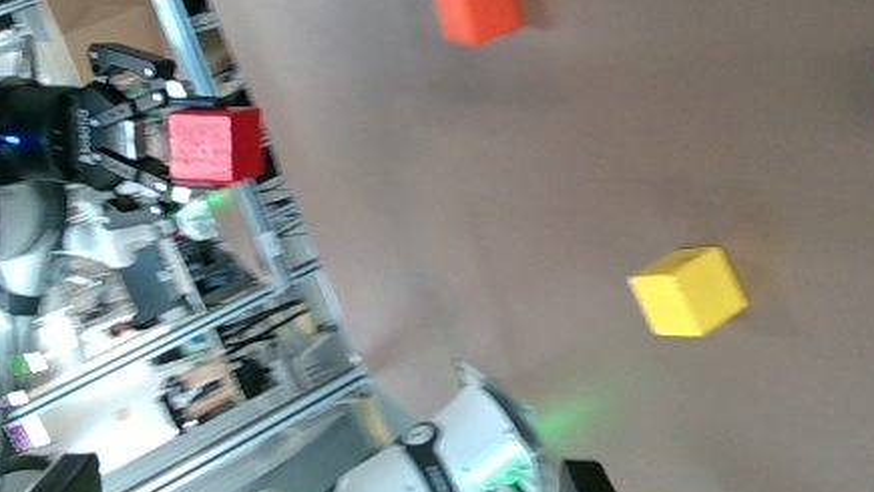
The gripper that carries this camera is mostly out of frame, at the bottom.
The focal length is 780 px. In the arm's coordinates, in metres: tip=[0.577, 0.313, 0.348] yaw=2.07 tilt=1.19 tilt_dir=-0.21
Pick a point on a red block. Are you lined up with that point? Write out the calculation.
Red block: at (203, 163)
Where the gripper would land if it went straight down: right of the picture
Gap right in the picture ≈ -0.282 m
Gap up in the picture ≈ -0.207 m
Picture right, in the arm's axes = (cos(yaw), sin(yaw)) = (cos(2.07), sin(2.07)) = (-0.479, 0.878)
Picture up, in the arm's axes = (-sin(yaw), cos(yaw)) = (-0.878, -0.479)
Move = gap right * picture right + gap up * picture up = -0.282 * (-0.479, 0.878) + (-0.207) * (-0.878, -0.479) = (0.317, -0.148) m
Target = tip + move = (0.577, 0.313) + (0.317, -0.148) = (0.894, 0.165) m
Length of the move = sqrt(0.317^2 + (-0.148)^2) = 0.350 m
Lined up (within 0.02 m)? 0.350 >= 0.02, so no
